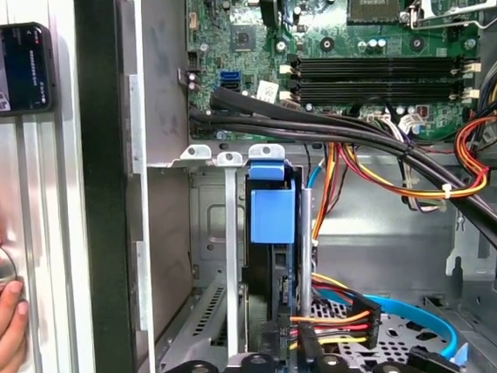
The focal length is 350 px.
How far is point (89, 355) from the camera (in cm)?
35.4
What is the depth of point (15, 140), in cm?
33.4
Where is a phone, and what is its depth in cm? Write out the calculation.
Location: (21, 83)
Edges: (21, 23), (21, 114)
Span in the image = 114 - 23 = 91 px
Actual span ~ 8.0 cm
Depth = focal length * actual span / span in the image = 350 * 8.0 / 91 = 30.8 cm
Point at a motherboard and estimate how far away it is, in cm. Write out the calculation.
Location: (339, 48)
Edges: (187, 44), (465, 67)
Span in the image = sqrt((465 - 187)**2 + (67 - 44)**2) = 279 px
Actual span ~ 23.1 cm
Depth = focal length * actual span / span in the image = 350 * 23.1 / 279 = 29.0 cm
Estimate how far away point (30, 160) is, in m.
0.335
